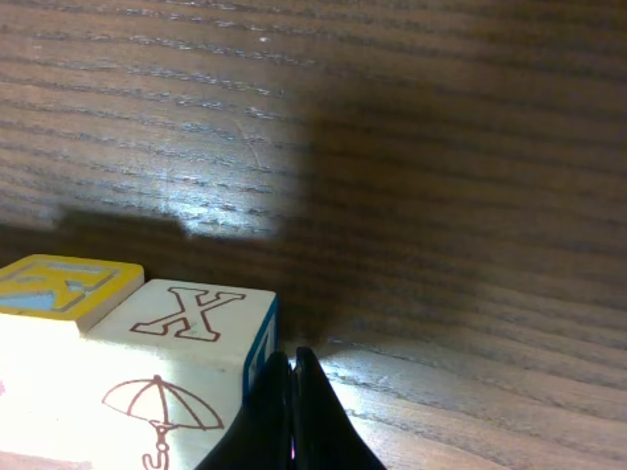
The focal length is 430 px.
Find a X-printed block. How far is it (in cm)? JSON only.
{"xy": [177, 348], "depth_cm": 7.6}
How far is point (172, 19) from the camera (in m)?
0.086
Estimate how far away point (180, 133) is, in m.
0.092
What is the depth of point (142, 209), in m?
0.098
